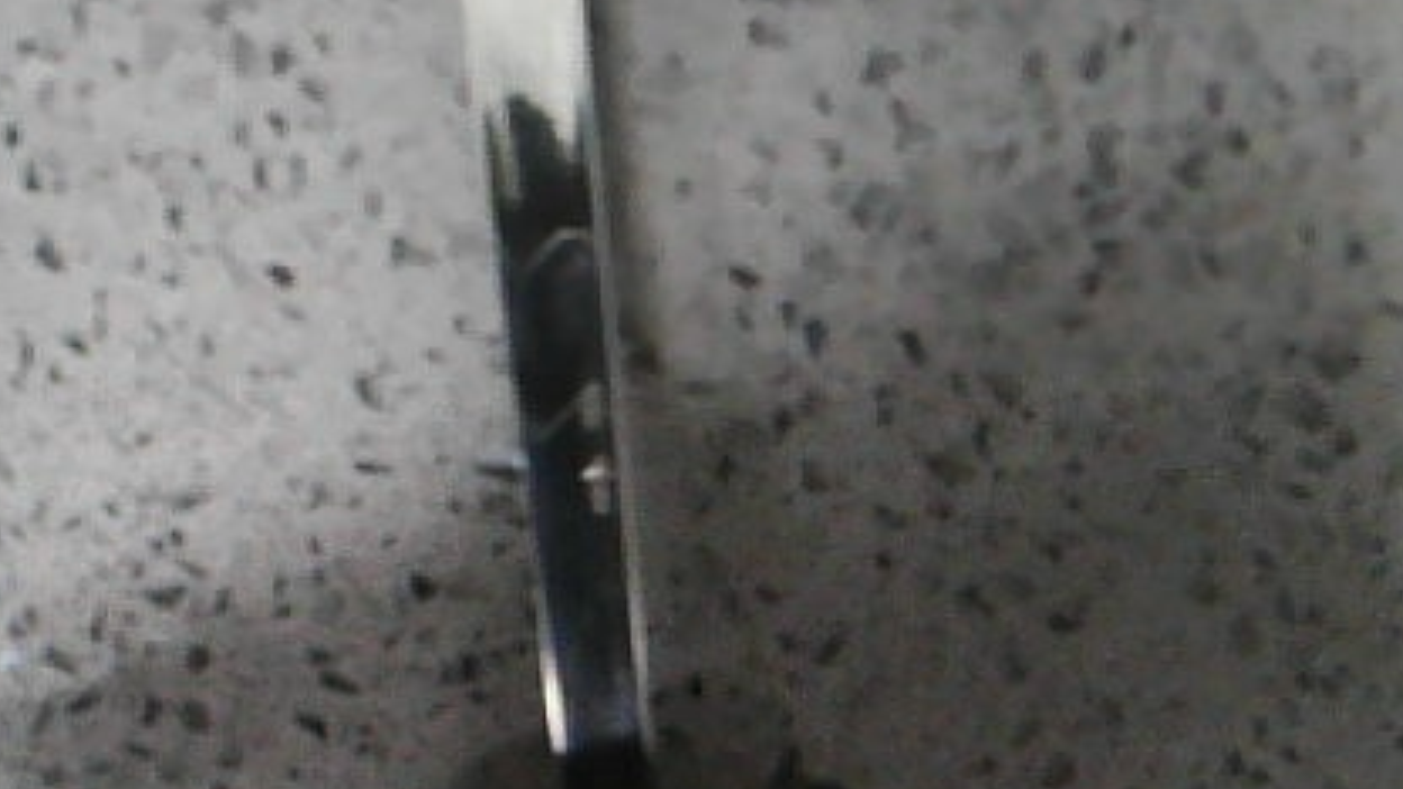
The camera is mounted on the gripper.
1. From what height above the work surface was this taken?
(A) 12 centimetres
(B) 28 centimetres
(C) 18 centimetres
(A) 12 centimetres
